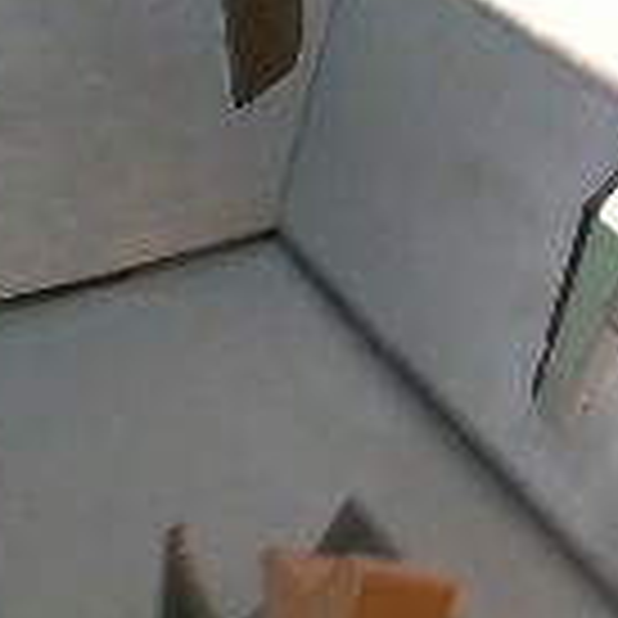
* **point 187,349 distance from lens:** 0.431 meters
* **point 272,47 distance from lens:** 0.148 meters
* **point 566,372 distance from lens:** 0.115 meters
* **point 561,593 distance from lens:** 0.368 meters
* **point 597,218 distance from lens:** 0.098 meters
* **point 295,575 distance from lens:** 0.215 meters
